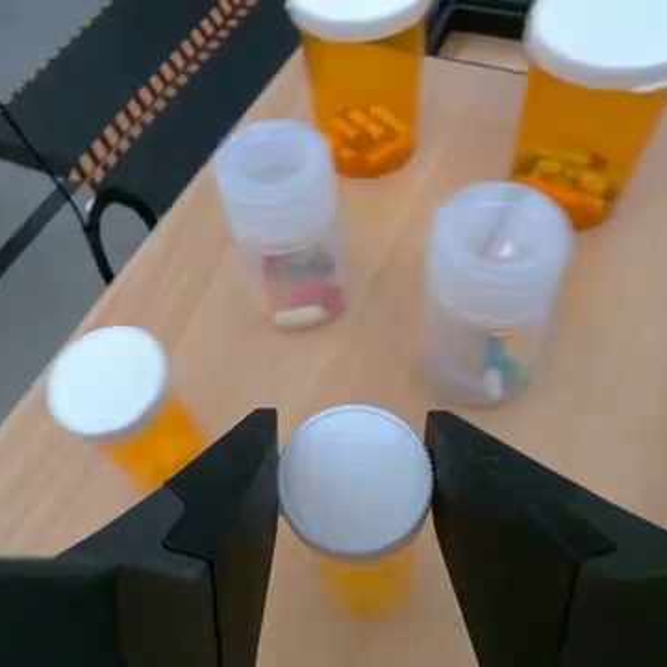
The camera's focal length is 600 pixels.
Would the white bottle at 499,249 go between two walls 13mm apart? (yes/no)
no
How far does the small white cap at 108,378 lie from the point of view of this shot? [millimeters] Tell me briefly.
127mm.
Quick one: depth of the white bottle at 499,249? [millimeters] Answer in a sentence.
The white bottle at 499,249 sits about 135mm away.
